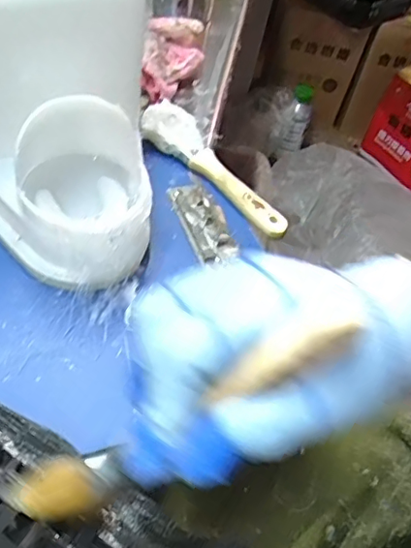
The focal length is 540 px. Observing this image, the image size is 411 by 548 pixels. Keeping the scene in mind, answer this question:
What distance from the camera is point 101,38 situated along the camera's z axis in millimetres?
367

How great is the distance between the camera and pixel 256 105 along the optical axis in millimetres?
1523

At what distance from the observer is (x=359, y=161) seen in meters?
1.199

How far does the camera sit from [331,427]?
7.55 inches

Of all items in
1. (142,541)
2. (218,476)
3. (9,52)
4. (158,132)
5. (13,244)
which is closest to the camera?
(218,476)

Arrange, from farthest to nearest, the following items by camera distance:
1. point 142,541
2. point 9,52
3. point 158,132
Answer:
point 158,132
point 9,52
point 142,541

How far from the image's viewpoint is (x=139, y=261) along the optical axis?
15.93 inches

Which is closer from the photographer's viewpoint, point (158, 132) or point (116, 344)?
point (116, 344)

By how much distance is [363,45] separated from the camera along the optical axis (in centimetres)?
166.2

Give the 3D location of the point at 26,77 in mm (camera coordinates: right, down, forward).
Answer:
(-116, -127, 354)

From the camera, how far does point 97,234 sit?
341 mm

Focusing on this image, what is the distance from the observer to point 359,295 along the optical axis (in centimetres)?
21.1

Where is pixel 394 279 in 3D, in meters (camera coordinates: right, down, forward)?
(0.081, 0.003, 0.239)

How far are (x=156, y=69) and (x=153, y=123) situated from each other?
0.085 m

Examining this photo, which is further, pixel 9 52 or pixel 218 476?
pixel 9 52

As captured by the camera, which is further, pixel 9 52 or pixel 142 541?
pixel 9 52

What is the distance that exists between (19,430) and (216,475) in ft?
0.388

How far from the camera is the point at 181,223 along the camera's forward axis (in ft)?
1.438

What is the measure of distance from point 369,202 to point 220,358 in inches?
43.37

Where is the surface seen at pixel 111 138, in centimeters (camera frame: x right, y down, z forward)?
(-6.5, -9.3, 37.7)

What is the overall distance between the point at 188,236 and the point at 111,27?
15.6cm

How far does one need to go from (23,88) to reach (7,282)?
0.131 meters

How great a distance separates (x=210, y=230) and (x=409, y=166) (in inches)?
52.03
